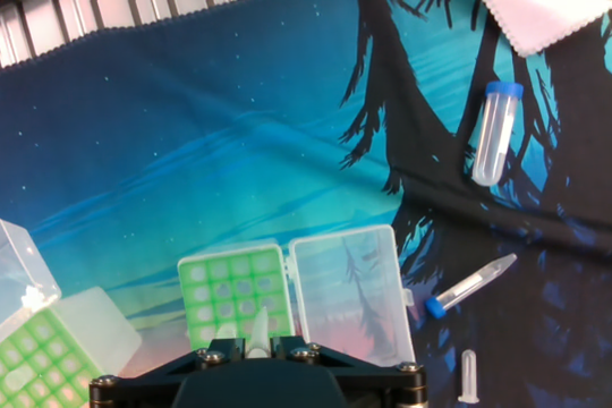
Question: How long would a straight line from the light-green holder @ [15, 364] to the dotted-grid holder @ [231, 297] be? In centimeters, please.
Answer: 18.8 centimeters

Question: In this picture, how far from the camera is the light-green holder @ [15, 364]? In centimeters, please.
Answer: 42.7 centimeters

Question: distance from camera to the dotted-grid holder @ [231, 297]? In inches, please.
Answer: 16.6 inches

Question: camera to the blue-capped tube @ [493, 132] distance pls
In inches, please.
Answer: 20.6 inches

